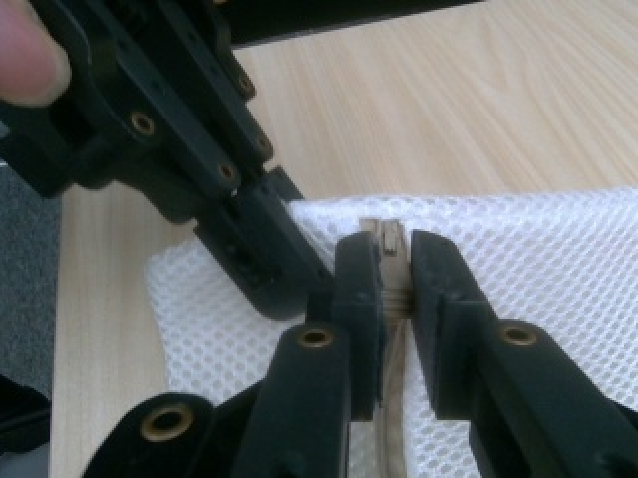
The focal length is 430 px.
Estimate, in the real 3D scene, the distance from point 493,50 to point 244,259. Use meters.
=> Somewhere around 0.216 m.
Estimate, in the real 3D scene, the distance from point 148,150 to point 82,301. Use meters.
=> Somewhere around 0.121 m.
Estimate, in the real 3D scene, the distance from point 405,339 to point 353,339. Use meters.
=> Somewhere around 0.030 m.
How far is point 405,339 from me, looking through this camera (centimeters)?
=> Estimated at 9.9 cm.
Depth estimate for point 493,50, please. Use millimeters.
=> The camera is 254 mm from point 493,50.
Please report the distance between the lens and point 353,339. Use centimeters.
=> Depth: 7.3 cm.
